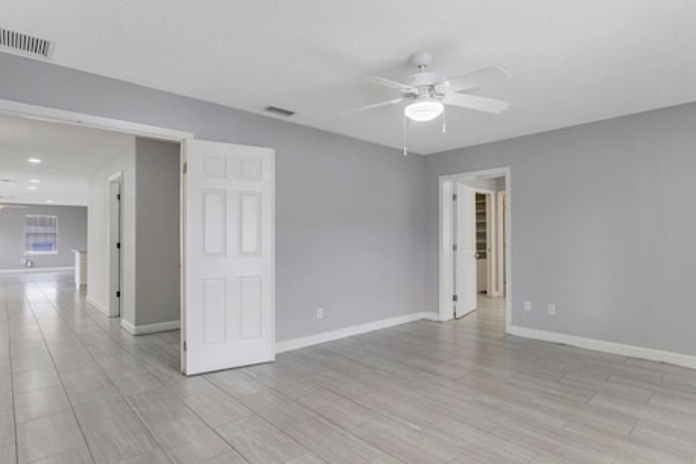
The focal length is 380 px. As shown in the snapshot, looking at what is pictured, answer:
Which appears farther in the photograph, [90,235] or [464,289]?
[90,235]

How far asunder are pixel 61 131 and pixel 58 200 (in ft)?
32.5

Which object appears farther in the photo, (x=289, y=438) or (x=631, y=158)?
(x=631, y=158)

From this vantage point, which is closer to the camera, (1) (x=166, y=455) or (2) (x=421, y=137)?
(1) (x=166, y=455)

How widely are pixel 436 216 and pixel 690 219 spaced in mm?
2906

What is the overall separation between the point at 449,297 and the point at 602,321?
202 centimetres

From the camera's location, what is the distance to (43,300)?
25.6 ft

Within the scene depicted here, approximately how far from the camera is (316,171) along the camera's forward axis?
4.59m

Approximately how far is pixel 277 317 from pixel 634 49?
12.6 ft

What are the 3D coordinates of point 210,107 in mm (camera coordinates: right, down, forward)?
(-1294, -1179, 3741)

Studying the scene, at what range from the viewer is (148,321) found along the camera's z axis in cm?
507

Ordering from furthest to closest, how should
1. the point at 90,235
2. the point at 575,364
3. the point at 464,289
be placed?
the point at 90,235 → the point at 464,289 → the point at 575,364

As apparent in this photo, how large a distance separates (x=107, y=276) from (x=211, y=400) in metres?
4.29

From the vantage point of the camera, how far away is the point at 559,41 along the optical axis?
8.09 ft

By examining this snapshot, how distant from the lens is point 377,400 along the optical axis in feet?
9.47

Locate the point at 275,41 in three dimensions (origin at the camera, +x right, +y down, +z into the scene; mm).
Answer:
(-465, -1243, 2575)

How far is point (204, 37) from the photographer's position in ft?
8.32

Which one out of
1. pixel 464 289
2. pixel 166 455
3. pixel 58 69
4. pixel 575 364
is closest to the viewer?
pixel 166 455

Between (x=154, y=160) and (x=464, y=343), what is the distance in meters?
4.61

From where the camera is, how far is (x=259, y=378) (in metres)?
3.42

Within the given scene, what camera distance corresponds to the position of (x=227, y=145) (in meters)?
3.67

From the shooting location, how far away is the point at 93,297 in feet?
23.9

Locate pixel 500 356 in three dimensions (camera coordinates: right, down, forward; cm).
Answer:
(160, 130, 390)
